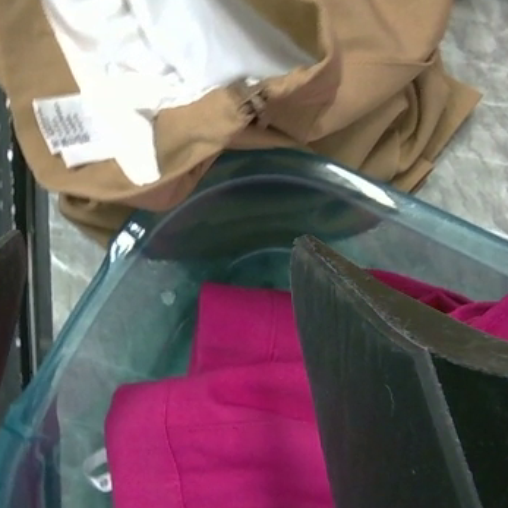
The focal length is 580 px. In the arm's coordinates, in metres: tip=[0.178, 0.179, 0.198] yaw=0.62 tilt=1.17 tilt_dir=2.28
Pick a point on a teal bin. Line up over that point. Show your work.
Teal bin: pixel (316, 201)
Where the gripper would land: (227, 296)
Offset right in the image ≈ 0.046 m
Offset up in the image ≈ 0.040 m
Image right, in the arm's axes = (cos(yaw), sin(yaw)) = (cos(0.62), sin(0.62)) = (0.814, 0.581)
Image up, in the arm's axes = (-sin(yaw), cos(yaw)) = (-0.581, 0.814)
Move = offset right × image right + offset up × image up = 0.046 × (0.814, 0.581) + 0.040 × (-0.581, 0.814) = (0.014, 0.059) m
Target = tip + move = (0.178, 0.179) + (0.014, 0.059) = (0.192, 0.238) m
Distance to move = √(0.014² + 0.059²) = 0.061 m
Lined up already (within 0.02 m)? 0.061 ≥ 0.02, so no
